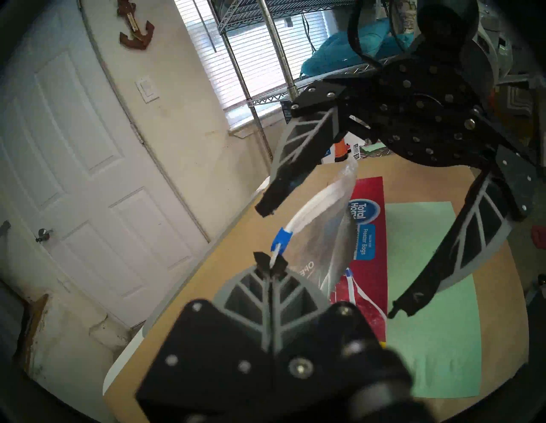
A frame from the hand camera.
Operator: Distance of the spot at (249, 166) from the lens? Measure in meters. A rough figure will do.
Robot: about 1.19 meters
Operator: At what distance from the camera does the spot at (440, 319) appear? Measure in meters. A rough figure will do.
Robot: about 0.17 meters
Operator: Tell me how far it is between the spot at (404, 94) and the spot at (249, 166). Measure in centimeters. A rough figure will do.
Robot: about 112 centimeters
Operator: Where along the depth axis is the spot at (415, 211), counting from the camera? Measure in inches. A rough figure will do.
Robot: about 12 inches
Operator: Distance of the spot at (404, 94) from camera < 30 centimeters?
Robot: yep
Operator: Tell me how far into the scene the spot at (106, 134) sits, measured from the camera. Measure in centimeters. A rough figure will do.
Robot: about 86 centimeters
